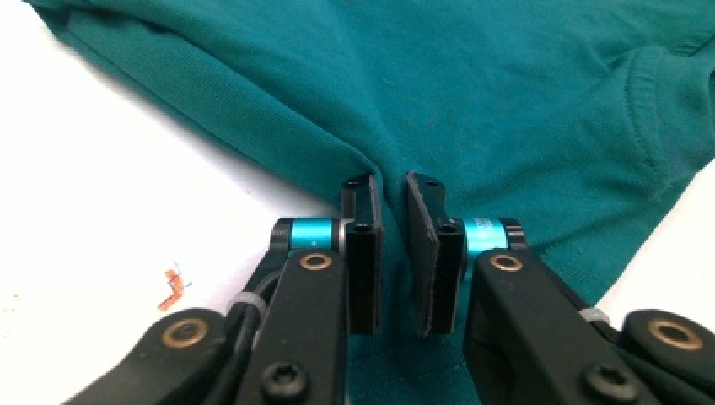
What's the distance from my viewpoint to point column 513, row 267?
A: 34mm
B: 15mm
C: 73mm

C

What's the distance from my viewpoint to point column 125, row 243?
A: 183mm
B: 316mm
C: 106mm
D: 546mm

C

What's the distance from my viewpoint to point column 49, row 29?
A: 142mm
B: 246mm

A

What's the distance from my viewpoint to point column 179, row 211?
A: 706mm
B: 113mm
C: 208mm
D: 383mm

B

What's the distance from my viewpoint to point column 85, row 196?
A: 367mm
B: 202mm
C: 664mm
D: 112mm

D

